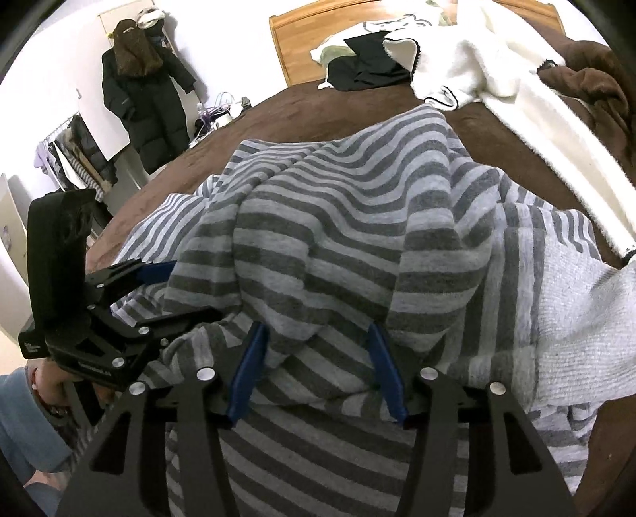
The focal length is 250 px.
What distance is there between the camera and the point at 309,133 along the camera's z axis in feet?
1.315

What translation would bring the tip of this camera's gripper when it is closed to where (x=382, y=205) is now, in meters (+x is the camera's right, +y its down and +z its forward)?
(0.037, -0.071, 0.006)

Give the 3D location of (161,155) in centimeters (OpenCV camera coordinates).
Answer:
(-98.8, -69.4, 121.4)

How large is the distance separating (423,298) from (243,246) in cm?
9.1

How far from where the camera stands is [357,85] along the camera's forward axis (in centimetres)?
60.3

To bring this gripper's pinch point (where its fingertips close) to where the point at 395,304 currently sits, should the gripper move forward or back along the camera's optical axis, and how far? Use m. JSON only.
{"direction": "back", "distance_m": 0.029}

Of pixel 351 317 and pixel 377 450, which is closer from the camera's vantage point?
pixel 377 450

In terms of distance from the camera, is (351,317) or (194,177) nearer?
(351,317)

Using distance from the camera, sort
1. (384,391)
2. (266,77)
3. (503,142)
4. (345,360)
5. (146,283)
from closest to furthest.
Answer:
1. (384,391)
2. (345,360)
3. (146,283)
4. (503,142)
5. (266,77)

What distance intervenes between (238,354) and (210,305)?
0.057 m

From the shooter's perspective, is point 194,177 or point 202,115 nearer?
point 194,177

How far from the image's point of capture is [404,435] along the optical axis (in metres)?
0.083

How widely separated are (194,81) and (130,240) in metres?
1.740

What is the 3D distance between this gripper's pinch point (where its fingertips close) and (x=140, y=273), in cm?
17.2

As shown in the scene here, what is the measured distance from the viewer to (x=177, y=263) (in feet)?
0.440

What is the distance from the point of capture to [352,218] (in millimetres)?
131

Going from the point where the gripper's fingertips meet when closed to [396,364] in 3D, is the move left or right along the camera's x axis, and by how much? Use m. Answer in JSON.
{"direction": "right", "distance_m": 0.028}

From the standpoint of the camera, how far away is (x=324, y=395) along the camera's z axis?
102mm

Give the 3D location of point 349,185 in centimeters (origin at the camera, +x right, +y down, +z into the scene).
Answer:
(2.1, -5.1, 15.0)

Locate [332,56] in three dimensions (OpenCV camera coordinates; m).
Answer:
(0.069, -0.912, 0.780)

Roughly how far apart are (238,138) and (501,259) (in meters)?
0.603

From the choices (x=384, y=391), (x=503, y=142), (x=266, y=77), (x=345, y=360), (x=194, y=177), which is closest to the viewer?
(x=384, y=391)

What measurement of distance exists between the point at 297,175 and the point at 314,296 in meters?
0.082

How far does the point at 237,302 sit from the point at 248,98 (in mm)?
1738

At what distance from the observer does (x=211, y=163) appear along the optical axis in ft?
1.517

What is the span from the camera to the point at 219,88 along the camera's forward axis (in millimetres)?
1334

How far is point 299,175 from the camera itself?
152mm
